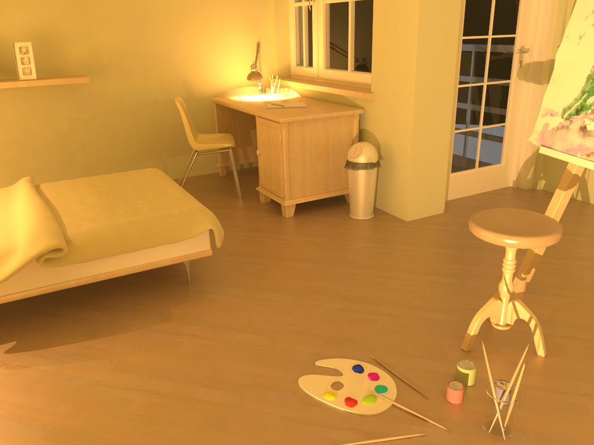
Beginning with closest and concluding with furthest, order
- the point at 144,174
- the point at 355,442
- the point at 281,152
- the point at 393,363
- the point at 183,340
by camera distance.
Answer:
1. the point at 355,442
2. the point at 393,363
3. the point at 183,340
4. the point at 144,174
5. the point at 281,152

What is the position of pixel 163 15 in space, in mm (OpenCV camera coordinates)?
(-1112, -1733, 4298)

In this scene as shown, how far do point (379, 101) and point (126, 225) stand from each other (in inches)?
79.2

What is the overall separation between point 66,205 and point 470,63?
2.86 meters

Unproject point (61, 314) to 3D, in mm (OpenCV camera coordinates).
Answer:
(-1153, 451, 2522)

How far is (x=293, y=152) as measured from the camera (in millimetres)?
3617

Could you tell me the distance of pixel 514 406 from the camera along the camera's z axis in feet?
5.42

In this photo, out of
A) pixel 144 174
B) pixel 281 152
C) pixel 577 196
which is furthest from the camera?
pixel 577 196

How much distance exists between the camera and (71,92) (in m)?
4.14

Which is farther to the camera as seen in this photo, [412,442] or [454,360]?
[454,360]

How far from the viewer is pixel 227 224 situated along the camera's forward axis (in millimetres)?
3627

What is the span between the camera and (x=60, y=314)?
2517 millimetres

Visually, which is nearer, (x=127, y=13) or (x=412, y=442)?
(x=412, y=442)

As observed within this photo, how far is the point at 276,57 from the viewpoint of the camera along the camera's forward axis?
484 centimetres

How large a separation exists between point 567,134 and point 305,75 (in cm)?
281

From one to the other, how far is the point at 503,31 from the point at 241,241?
2454 millimetres

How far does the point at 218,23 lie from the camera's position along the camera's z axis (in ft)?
14.9

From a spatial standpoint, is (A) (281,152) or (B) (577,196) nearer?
(A) (281,152)

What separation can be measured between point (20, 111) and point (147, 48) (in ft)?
3.70

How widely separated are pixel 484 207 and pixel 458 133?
0.59 meters

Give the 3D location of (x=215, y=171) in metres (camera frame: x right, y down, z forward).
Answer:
(-0.78, -0.49, 4.94)

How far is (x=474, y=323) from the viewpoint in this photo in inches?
84.0

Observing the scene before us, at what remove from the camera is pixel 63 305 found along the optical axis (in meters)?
2.61
